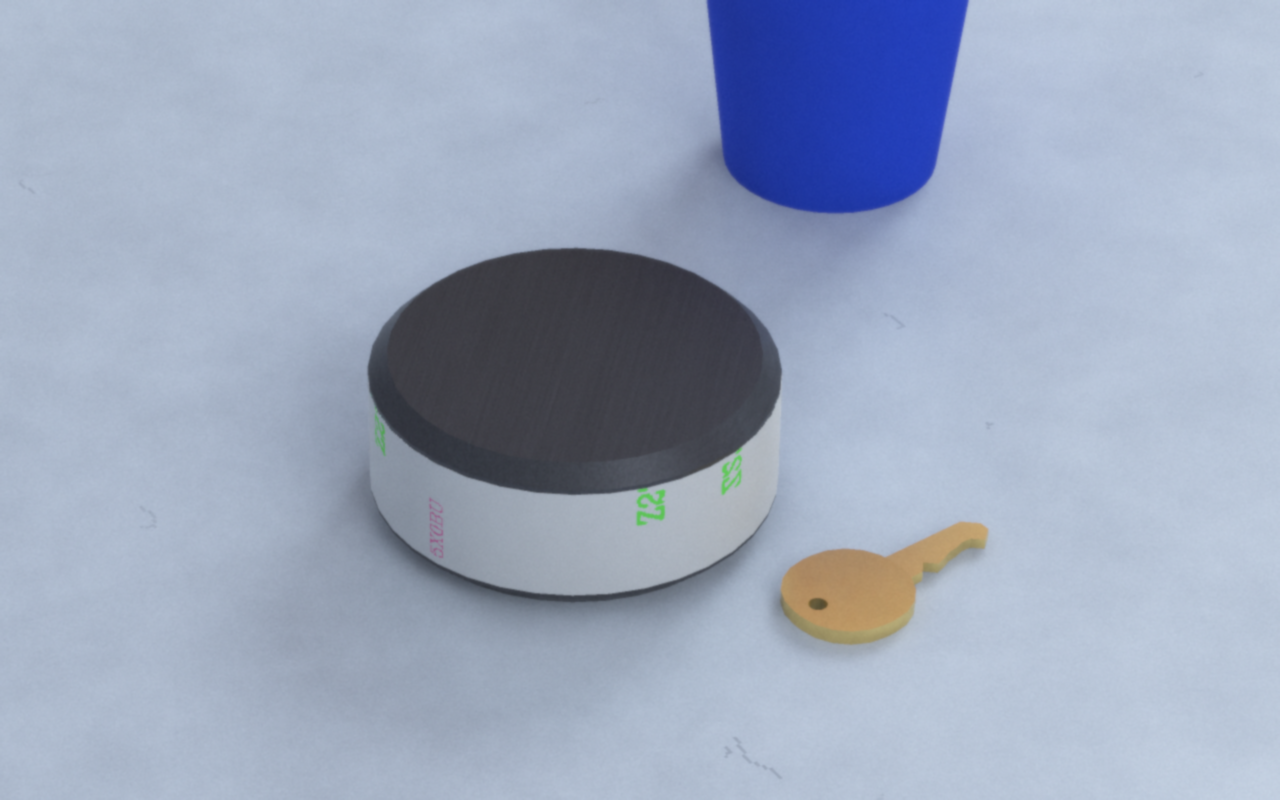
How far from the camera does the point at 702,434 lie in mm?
929

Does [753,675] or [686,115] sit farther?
[686,115]

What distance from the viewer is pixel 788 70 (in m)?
1.03

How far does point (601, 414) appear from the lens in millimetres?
934

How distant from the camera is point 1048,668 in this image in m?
0.93

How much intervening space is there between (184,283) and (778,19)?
14.4 centimetres

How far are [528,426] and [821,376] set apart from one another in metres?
0.10

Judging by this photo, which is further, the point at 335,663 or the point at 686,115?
the point at 686,115

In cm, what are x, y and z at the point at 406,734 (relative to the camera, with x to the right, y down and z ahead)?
(-4.5, 6.5, 90.6)

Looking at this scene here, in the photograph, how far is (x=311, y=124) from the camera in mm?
1088

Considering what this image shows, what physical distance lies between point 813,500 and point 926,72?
0.400 feet

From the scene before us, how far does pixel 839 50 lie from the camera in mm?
1028

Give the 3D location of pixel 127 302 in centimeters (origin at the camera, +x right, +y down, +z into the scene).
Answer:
(-11.3, -2.2, 102.6)

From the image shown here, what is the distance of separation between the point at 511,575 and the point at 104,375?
0.395ft

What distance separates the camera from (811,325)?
3.356 feet

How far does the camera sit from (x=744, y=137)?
105.7 centimetres

